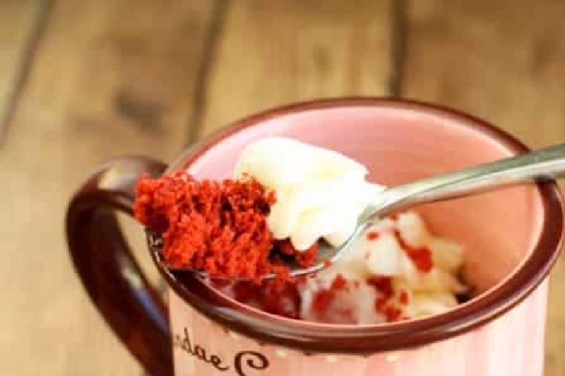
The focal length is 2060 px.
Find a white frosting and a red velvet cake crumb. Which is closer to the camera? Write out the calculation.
White frosting: pixel (391, 266), depth ≈ 48.2 cm
Red velvet cake crumb: pixel (216, 226), depth ≈ 43.6 cm
Compare the depths: 43.6 < 48.2
Closer to the camera: red velvet cake crumb
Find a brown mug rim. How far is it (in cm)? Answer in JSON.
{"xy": [395, 330], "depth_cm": 41.8}
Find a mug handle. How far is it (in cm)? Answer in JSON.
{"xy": [120, 265], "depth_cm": 50.0}
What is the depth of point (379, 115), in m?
0.486
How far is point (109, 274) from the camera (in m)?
0.499
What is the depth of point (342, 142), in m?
0.489
